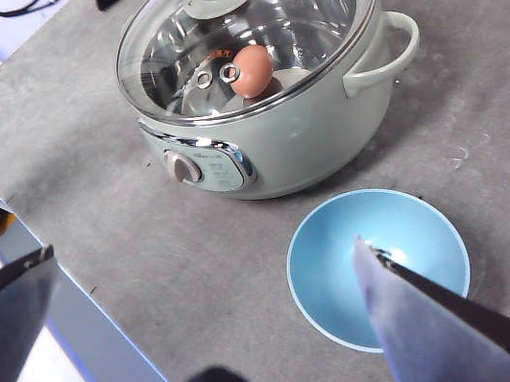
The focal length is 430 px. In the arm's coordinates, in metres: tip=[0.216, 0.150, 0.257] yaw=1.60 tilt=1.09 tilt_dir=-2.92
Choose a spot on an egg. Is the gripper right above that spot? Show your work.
Egg: at (253, 71)
Going straight down, the gripper lands: below the picture
Gap right in the picture ≈ -0.008 m
Gap up in the picture ≈ 0.274 m
Picture right, in the arm's axes = (cos(yaw), sin(yaw)) = (cos(1.60), sin(1.60)) = (-0.029, 1.000)
Picture up, in the arm's axes = (-sin(yaw), cos(yaw)) = (-1.000, -0.029)
Move = gap right * picture right + gap up * picture up = -0.008 * (-0.029, 1.000) + 0.274 * (-1.000, -0.029) = (-0.274, -0.016) m
New position = tip + move = (0.216, 0.150) + (-0.274, -0.016) = (-0.058, 0.134) m
Distance to move = sqrt((-0.274)^2 + (-0.016)^2) = 0.274 m
Lined up (within 0.02 m)? 0.274 >= 0.02, so no
